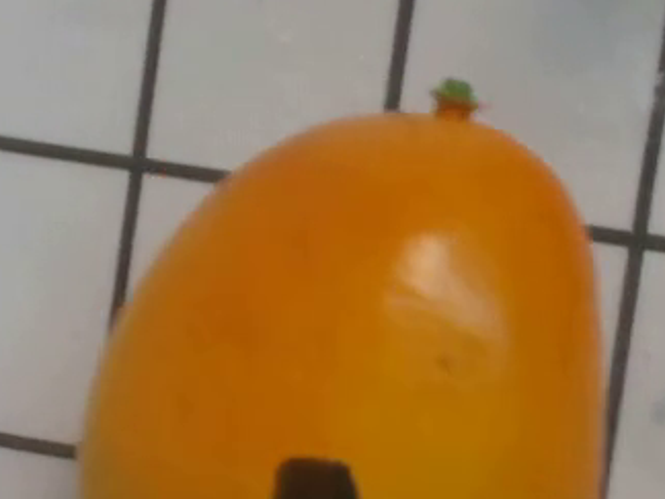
Looking at this photo, what's the depth of pixel (35,23)?
A. 20.6 cm
B. 13.0 cm
C. 5.1 cm
D. 8.2 cm
A
Along the viewing direction, how far away is pixel (647,411)?
A. 7.2 cm
B. 19.3 cm
C. 11.7 cm
D. 31.6 cm
B
How far from the camera would you say pixel (249,79) is?
A. 11.3 cm
B. 20.1 cm
C. 6.4 cm
D. 35.8 cm
B
From this vantage point, how far off is pixel (76,5)?
A. 37.7 cm
B. 69.2 cm
C. 20.5 cm
C
what's the real distance pixel (76,5) to pixel (35,23)
0.8 cm
what's the real distance pixel (249,79) to pixel (647,411)
A. 8.1 cm
B. 12.7 cm
C. 5.2 cm
A
Tell me how far into the scene pixel (448,83) sits, measured from the camera.
A. 19.5 cm
B. 11.6 cm
A
Depth reading at pixel (193,202)?
A. 97.7 cm
B. 214.5 cm
C. 20.2 cm
D. 44.5 cm
C
